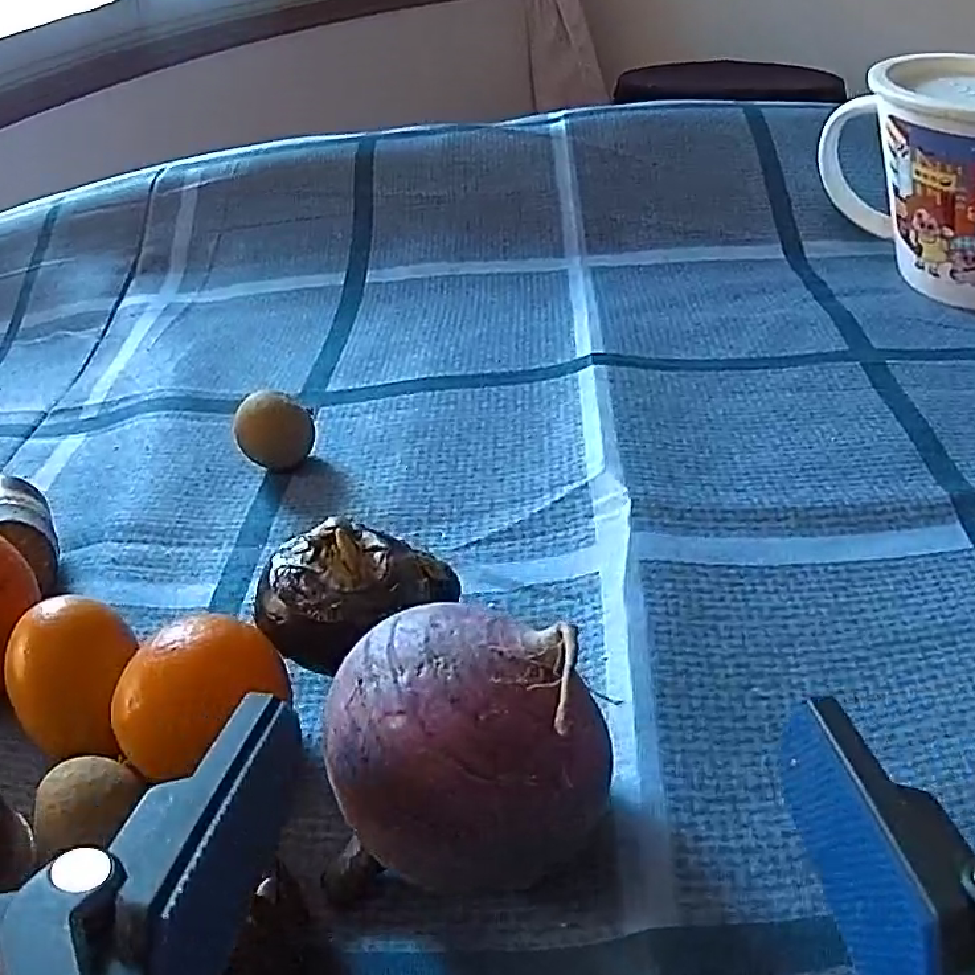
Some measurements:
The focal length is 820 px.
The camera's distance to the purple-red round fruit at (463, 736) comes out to 5 inches.
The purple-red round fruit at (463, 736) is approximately 2 inches in width.
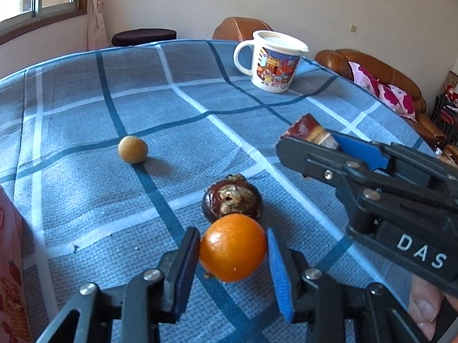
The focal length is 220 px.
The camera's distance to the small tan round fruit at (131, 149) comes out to 7 inches.
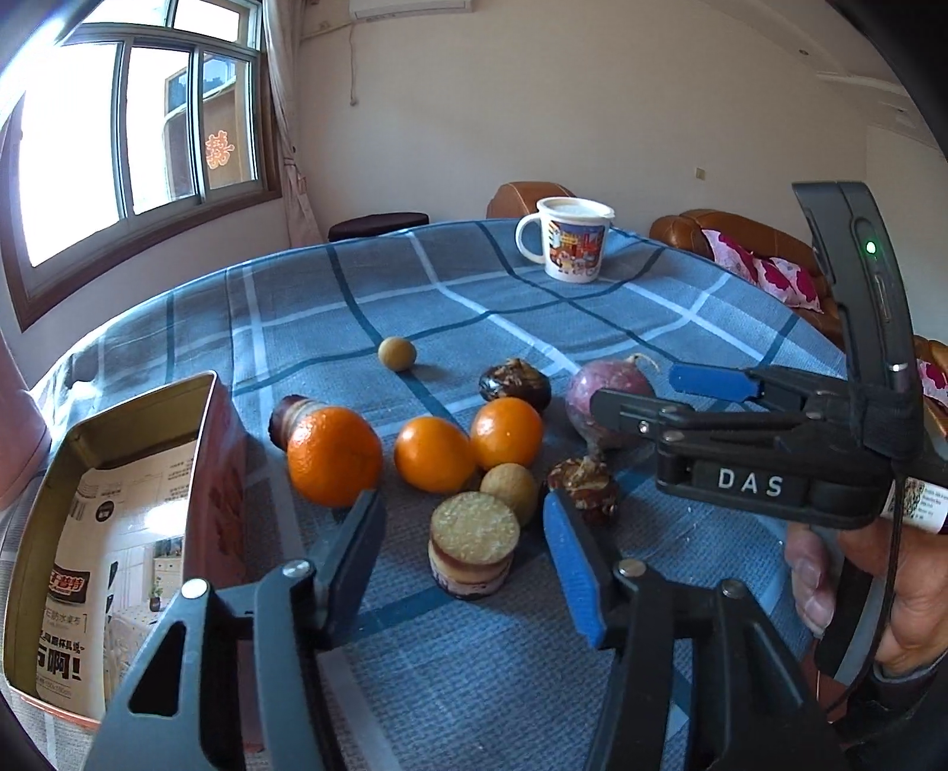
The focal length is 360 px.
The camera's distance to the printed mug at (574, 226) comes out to 15 inches.
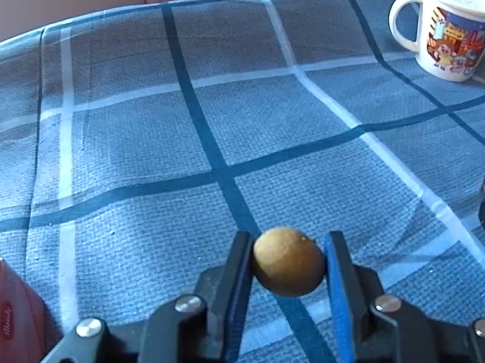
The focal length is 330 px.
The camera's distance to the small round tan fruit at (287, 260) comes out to 4 inches.
